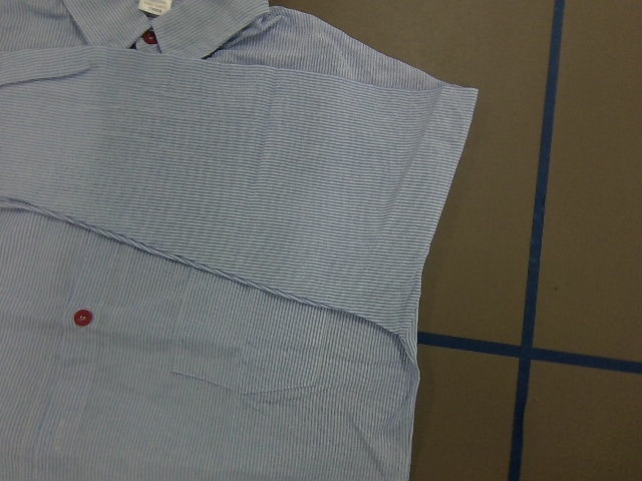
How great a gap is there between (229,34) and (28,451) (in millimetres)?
365

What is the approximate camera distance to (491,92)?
417 millimetres

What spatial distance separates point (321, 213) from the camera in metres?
0.384

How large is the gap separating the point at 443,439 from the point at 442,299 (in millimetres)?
112

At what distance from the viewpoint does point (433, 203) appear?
38.6cm

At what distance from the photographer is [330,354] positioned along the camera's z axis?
1.217ft

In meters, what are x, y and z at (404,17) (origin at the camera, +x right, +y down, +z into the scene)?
(0.075, -0.201, 0.419)

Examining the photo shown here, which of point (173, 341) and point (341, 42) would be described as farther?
point (341, 42)

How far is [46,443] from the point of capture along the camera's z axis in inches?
13.60

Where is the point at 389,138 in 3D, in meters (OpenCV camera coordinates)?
(0.058, -0.086, 0.398)

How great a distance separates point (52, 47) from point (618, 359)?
544mm

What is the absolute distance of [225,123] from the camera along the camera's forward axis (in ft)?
1.279

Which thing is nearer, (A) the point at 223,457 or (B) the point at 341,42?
(A) the point at 223,457

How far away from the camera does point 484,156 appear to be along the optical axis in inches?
16.08

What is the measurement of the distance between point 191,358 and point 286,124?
8.09 inches

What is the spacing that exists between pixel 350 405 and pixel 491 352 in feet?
0.411

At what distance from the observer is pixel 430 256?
1.291 feet

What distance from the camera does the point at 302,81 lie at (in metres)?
0.399

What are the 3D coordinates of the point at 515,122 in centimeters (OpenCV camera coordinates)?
(17.2, -10.4, 41.5)

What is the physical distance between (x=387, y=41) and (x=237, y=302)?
264 mm
